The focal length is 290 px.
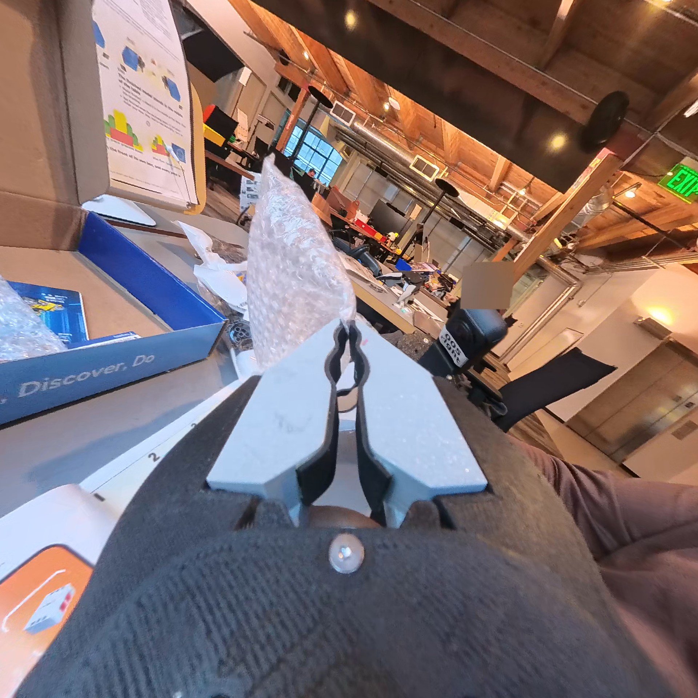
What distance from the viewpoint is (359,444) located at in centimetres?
7.7

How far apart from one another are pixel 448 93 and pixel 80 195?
14.874ft

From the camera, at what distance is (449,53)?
11.229ft

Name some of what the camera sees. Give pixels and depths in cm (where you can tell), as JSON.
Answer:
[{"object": "open blue cardboard box", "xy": [113, 362], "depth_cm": 23.0}, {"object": "clear bubble-wrap bag", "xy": [291, 279]}]

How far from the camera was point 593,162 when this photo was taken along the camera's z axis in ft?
11.378

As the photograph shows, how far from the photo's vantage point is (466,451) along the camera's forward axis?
0.072 metres

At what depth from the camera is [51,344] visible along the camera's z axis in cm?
23.2

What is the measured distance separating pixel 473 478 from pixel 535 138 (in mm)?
4560

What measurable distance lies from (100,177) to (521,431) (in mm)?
4422

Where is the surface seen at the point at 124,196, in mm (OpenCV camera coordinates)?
(-348, -236, 453)

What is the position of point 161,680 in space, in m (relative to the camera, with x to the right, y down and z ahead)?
(-0.024, 0.043, 0.038)

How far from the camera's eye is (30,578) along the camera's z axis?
125mm

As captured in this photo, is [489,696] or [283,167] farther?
[283,167]

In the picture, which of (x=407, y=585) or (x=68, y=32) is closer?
(x=407, y=585)

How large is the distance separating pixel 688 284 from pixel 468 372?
6061 mm

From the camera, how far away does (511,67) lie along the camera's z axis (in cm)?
324.4

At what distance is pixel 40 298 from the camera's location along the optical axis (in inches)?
10.99

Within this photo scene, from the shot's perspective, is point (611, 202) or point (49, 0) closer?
point (49, 0)
